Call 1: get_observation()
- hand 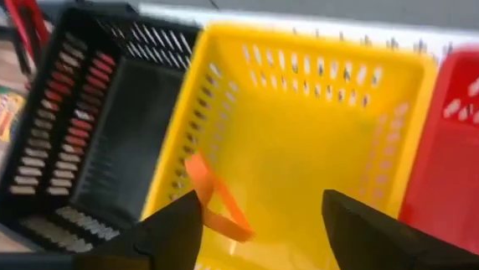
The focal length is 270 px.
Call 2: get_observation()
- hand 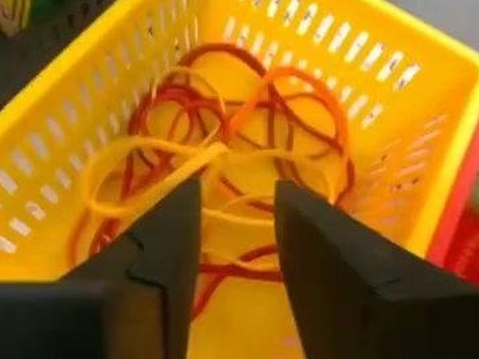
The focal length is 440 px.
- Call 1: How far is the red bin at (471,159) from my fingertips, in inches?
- Something like 5.1 inches.
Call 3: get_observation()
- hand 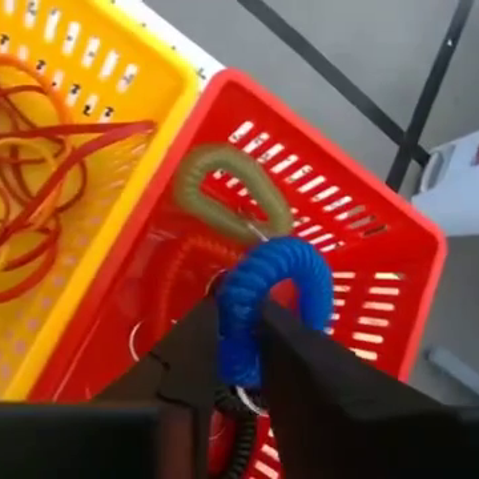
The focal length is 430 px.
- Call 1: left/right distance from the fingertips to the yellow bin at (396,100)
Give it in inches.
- Close to 2.7 inches to the right.
